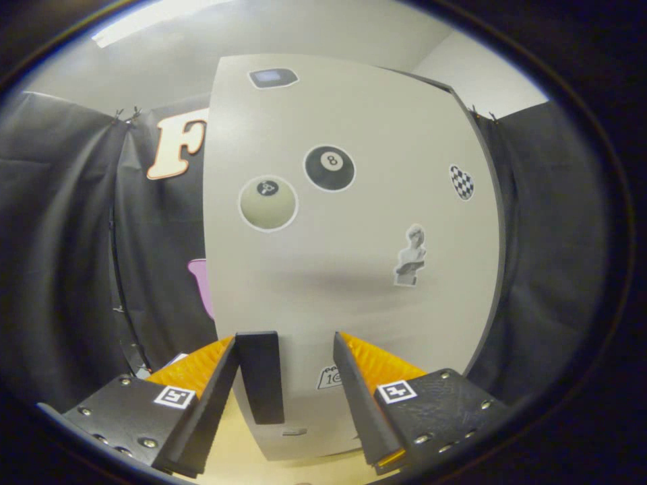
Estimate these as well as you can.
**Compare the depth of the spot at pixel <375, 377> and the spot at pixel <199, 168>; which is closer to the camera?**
the spot at pixel <375, 377>

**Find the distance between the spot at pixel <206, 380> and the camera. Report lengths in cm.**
7.0 cm

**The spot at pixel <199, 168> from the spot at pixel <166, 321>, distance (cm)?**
50.9 cm

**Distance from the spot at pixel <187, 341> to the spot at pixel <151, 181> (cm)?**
54.9 cm

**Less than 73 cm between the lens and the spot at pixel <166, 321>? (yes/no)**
yes

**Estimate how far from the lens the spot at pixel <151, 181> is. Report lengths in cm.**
46.1 cm

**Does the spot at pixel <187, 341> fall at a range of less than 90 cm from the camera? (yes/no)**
yes

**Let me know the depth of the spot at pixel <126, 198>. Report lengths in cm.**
43.3 cm

